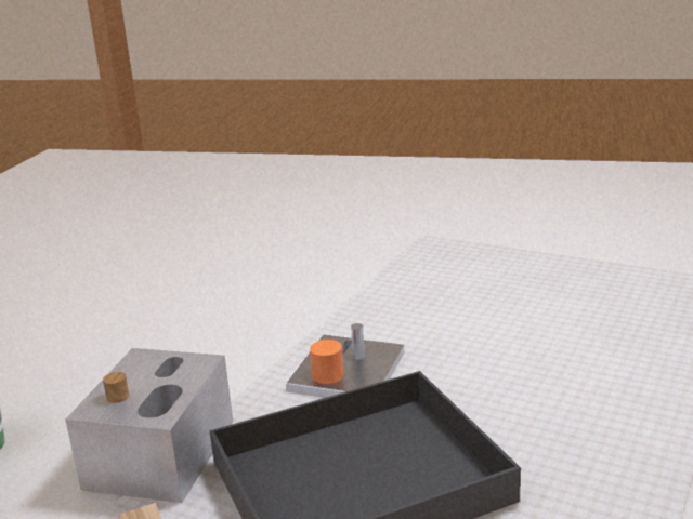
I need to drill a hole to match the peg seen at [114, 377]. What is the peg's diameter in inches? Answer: 0.6 in.
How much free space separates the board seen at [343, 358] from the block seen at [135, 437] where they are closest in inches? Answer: 2.1 in.
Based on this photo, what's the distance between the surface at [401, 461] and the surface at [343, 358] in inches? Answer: 5.5 in.
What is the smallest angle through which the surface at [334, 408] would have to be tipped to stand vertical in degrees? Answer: 0°.
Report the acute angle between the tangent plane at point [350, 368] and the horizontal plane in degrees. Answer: 0°.
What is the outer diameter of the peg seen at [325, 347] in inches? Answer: 1.0 in.
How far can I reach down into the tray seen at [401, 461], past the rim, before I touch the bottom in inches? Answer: 1.0 in.
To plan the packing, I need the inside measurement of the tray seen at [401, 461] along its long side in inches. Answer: 6.3 in.
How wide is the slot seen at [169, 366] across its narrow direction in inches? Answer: 0.6 in.
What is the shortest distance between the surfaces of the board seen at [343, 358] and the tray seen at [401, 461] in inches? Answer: 0.4 in.
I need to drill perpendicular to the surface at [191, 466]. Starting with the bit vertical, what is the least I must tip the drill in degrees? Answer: 90°.
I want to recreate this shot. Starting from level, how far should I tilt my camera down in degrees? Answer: 24°.
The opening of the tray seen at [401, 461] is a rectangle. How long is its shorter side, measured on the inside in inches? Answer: 5.1 in.
